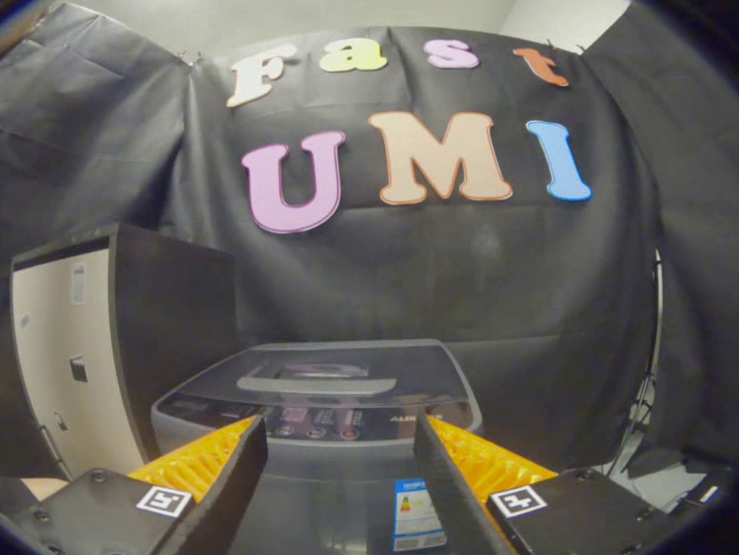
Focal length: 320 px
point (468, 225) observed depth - 0.705 meters
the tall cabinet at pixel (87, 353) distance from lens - 0.273 meters
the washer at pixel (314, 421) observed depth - 0.277 meters
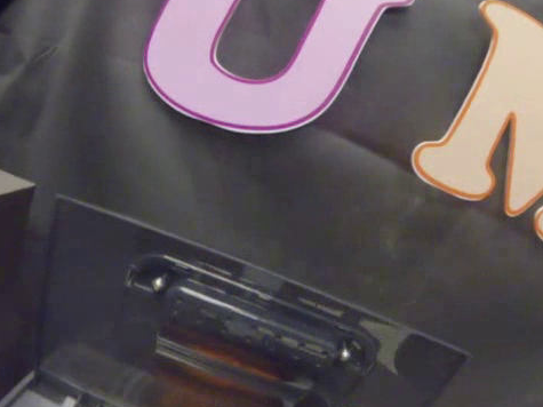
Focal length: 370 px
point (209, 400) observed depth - 0.290 meters
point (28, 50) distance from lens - 0.436 meters
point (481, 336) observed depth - 0.429 meters
